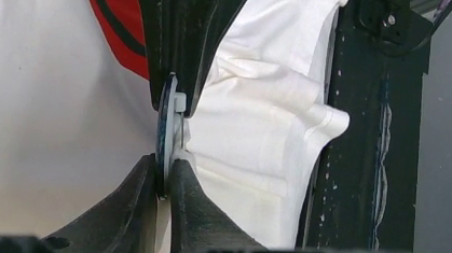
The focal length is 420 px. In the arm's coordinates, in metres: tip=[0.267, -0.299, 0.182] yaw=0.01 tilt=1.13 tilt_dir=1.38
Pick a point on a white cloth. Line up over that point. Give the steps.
White cloth: at (39, 121)
Going straight down, the gripper lands at: (86, 188)
Gap right in the picture ≈ -0.042 m
Gap up in the picture ≈ 0.020 m
Picture right, in the arm's axes = (cos(yaw), sin(yaw)) = (cos(0.01), sin(0.01)) = (1.000, 0.010)
Picture up, in the arm's axes = (-sin(yaw), cos(yaw)) = (-0.010, 1.000)
Move = gap right × picture right + gap up × picture up = -0.042 × (1.000, 0.010) + 0.020 × (-0.010, 1.000) = (-0.042, 0.020) m
Target = tip + move = (0.267, -0.299) + (-0.042, 0.020) = (0.225, -0.279) m
Length of the move = √((-0.042)² + 0.020²) = 0.047 m
Already lined up (within 0.02 m)? 0.047 ≥ 0.02, so no
